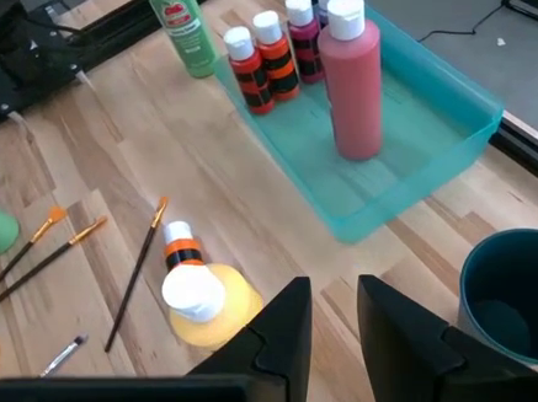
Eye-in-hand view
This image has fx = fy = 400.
### gripper left or right of the pink paint bottle at 303,25?
Right.

### The translucent green tray at 440,111 is the target. Which way does the pink paint bottle at 303,25 have to move in the image to reach it, right or left?
Right.

### Would a 0.6 metres forward shift leave the gripper's fingertips beyond the pink paint bottle at 303,25? True or false?
True.

### In this photo, would you say the translucent green tray at 440,111 is down or up from the pink paint bottle at 303,25?
Down.

### Determine whether a 0.5 metres forward translation of the gripper leaves the fingertips short of the point level with the translucent green tray at 440,111. True or false?
False.

